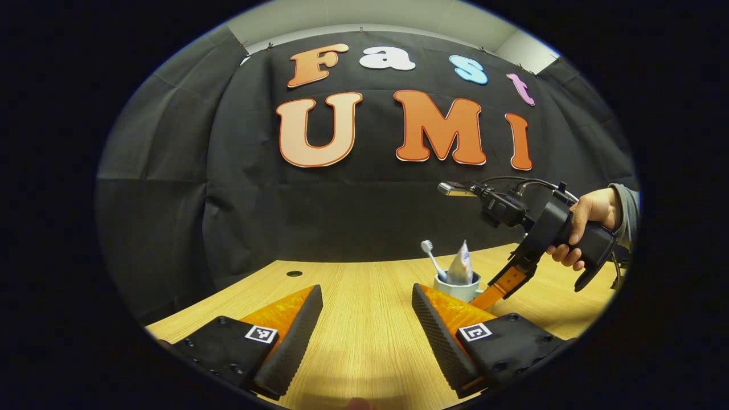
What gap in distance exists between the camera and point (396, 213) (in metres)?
0.677

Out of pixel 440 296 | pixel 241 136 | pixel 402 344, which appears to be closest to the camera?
pixel 440 296

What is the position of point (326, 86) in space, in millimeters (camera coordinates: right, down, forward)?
(-155, -579, 575)

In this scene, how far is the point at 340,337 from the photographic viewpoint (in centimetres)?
24.4

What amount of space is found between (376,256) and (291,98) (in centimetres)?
81.7

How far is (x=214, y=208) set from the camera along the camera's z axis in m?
0.533

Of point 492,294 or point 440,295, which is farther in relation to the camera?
point 492,294

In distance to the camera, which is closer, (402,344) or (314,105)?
(402,344)

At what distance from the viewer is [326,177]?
648mm

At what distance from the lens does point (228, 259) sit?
57.0 centimetres

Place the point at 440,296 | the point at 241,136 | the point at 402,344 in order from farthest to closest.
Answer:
the point at 241,136, the point at 402,344, the point at 440,296

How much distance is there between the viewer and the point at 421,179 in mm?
647

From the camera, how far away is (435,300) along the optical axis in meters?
0.110

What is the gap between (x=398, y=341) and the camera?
0.738ft

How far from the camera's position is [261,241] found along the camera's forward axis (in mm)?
678

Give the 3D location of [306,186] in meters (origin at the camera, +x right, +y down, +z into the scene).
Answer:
(-0.215, -0.102, 0.659)

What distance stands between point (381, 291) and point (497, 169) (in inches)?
29.08

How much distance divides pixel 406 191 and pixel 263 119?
707 millimetres

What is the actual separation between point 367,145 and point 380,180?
15.4 centimetres

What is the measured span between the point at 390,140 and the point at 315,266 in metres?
0.607

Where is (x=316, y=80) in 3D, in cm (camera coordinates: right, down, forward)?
(-20.1, -62.9, 56.8)

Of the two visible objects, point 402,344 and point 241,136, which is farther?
point 241,136

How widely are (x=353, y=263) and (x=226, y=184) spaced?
62.3 cm
